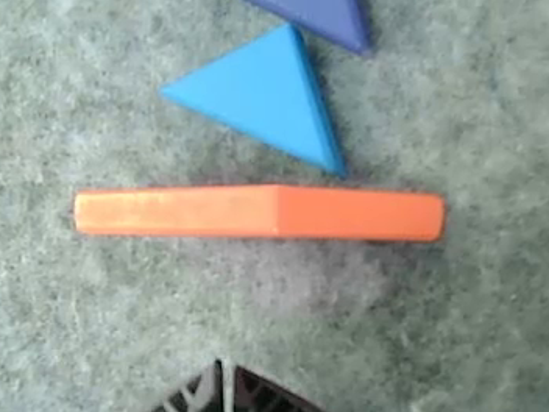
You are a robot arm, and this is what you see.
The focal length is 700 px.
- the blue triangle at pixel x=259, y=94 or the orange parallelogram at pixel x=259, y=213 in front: orange parallelogram
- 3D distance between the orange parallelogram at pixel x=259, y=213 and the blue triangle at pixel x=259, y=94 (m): 0.04
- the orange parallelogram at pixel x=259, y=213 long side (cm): 8
